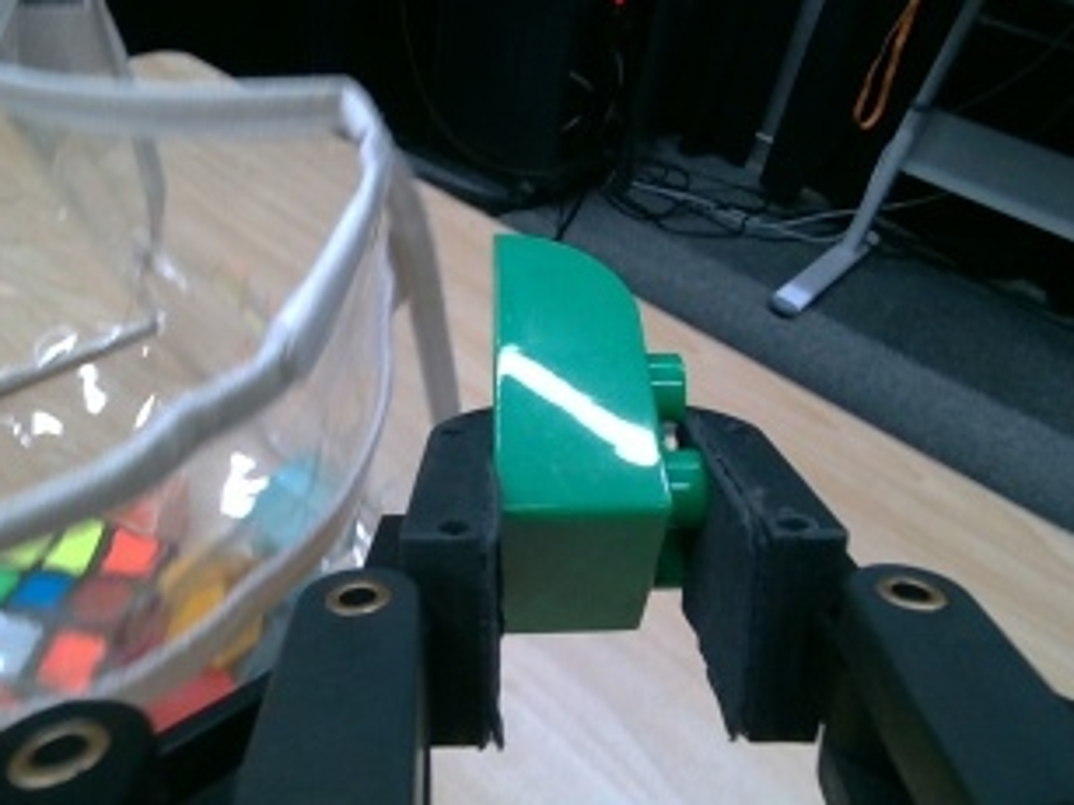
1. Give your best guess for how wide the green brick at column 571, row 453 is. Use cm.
Roughly 1.9cm
